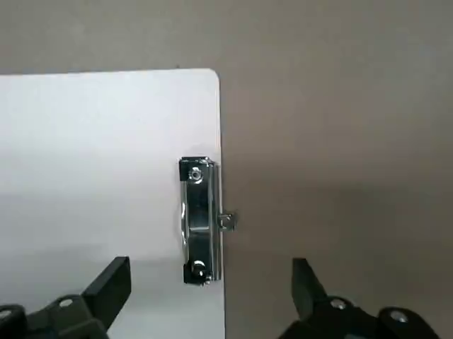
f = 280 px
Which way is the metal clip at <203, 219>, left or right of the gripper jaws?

Left

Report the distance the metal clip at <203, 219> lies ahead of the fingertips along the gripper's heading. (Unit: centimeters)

Roughly 4.5 cm

